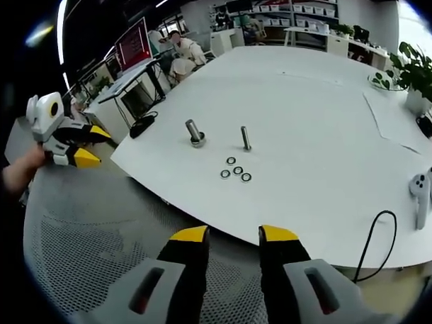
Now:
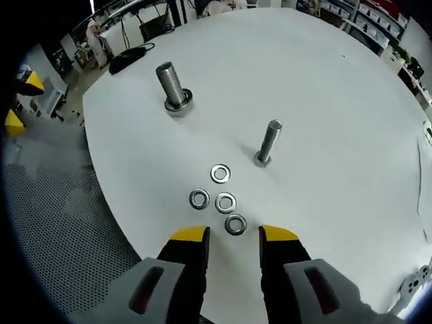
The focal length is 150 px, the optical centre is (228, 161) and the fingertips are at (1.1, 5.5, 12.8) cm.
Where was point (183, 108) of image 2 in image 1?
[201, 141]
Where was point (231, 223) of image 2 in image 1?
[243, 182]
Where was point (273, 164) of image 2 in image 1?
[254, 148]
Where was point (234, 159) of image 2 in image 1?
[235, 153]
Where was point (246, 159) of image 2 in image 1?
[240, 151]
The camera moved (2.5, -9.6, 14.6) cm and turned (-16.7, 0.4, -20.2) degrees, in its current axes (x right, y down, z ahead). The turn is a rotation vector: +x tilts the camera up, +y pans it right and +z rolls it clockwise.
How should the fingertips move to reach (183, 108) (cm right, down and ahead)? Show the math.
Same point in image 1: (201, 141)
Lens distortion: too large to triangulate
Depth ~ 15.8 cm
Right of the camera ~ -5.2 cm
Down from the camera ~ -6.1 cm
Offset = (right, down, depth) - fingertips = (-5.2, -6.1, 15.8) - (1.1, 5.5, 12.8) = (-6.3, -11.6, 3.0) cm
Is that point where the fingertips would close? no
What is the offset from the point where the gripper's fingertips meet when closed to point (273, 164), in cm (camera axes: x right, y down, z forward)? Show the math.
Same point in image 1: (254, 148)
Lens distortion: small
Without the rotation = (254, 148) rotated by (16.7, -0.4, 20.2) degrees = (266, 113)
Disparity in y = 113 - 164 = -51 px
Pixels from centre = 113 - 161 = -48 px
Depth = (focal length * move down - pixels from centre * move ahead) / disparity = (150 * (-9.6) - (-48) * 14.6) / (-51) = (-1440 - (-700.8)) / (-51) = -739.2 / (-51) = 14.5 cm
Right of the camera ~ 4.5 cm
Down from the camera ~ 0.3 cm
Offset = (right, down, depth) - fingertips = (4.5, 0.3, 14.5) - (1.1, 5.5, 12.8) = (3.4, -5.2, 1.7) cm
Is that point where the fingertips would close? no
